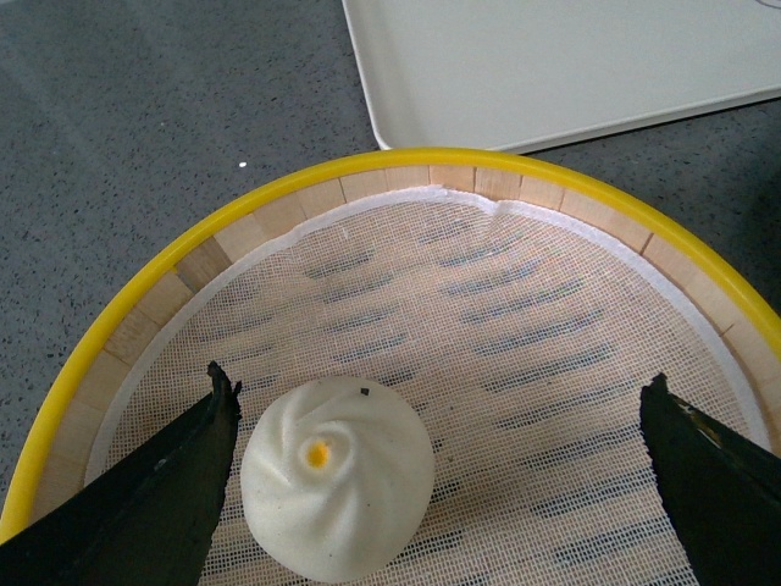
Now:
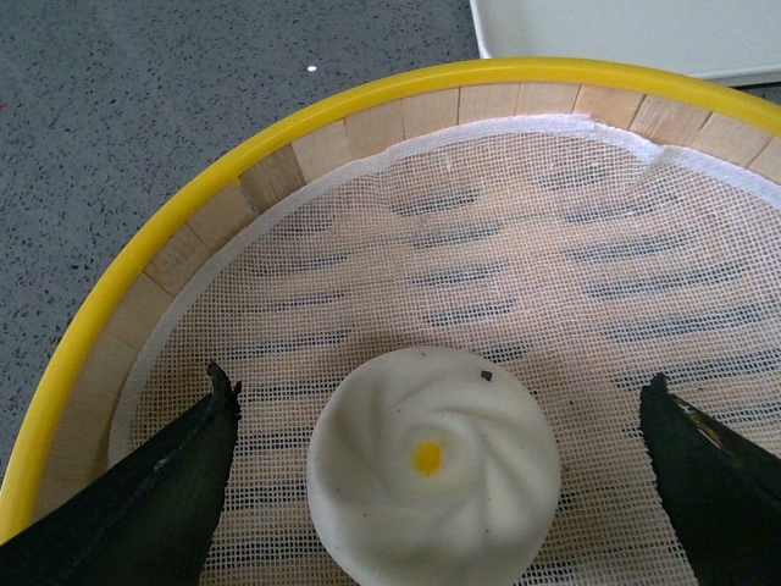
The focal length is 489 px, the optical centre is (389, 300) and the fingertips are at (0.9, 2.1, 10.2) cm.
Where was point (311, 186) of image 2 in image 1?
[236, 265]
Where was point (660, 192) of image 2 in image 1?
[508, 235]
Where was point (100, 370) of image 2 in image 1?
[74, 430]
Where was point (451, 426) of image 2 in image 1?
[335, 430]
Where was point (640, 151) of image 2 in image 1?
[484, 207]
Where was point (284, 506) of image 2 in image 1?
[231, 522]
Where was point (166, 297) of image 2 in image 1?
[124, 367]
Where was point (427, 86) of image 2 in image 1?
[313, 180]
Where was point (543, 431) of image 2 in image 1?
[413, 427]
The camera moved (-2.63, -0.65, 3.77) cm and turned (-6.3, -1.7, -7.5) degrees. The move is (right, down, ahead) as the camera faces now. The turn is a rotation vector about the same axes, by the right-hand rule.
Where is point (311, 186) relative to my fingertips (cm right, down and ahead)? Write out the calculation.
In image 1: (236, 265)
Lens distortion: small
Corrected for the turn = (236, 265) rotated by (6.3, 1.7, 7.5) degrees = (259, 192)
Disparity in x = 259 − 311 = -52 px
Pixels from centre = 259 − 389 = -130 px
Depth = (focal length × move right − pixels from centre × move ahead) ÷ disparity = (489 × (-2.63) − (-130) × 3.77) ÷ (-52) = (-1286.07 − (-490.1)) ÷ (-52) = -795.97 ÷ (-52) = 15.3 cm
Right of the camera = (x − centre x) × depth ÷ focal length = (311 − 389) × 15.3 ÷ 489 = -2.4 cm
Down from the camera = (y − centre y) × depth ÷ focal length = (186 − 300) × 15.3 ÷ 489 = -3.6 cm
From the fingertips = (right, down, depth) − fingertips = (-2.4, -3.6, 15.3) − (0.9, 2.1, 10.2) = (-3.3, -5.7, 5.1) cm
Would closing now pinch that exact spot? no
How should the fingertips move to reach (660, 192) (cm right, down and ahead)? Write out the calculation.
In image 1: (508, 235)
Lens distortion: small
Corrected for the turn = (508, 235) rotated by (6.3, 1.7, 7.5) degrees = (537, 196)
Disparity in x = 537 − 660 = -123 px
Pixels from centre = 537 − 389 = 148 px
Depth = (focal length × move right − pixels from centre × move ahead) ÷ disparity = (489 × (-2.63) − 148 × 3.77) ÷ (-123) = (-1286.07 − 557.96) ÷ (-123) = -1844.03 ÷ (-123) = 15.0 cm
Right of the camera = (x − centre x) × depth ÷ focal length = (660 − 389) × 15.0 ÷ 489 = 8.3 cm
Down from the camera = (y − centre y) × depth ÷ focal length = (192 − 300) × 15.0 ÷ 489 = -3.3 cm
From the fingertips = (right, down, depth) − fingertips = (8.3, -3.3, 15.0) − (0.9, 2.1, 10.2) = (7.4, -5.4, 4.8) cm
Would closing now pinch that exact spot? no
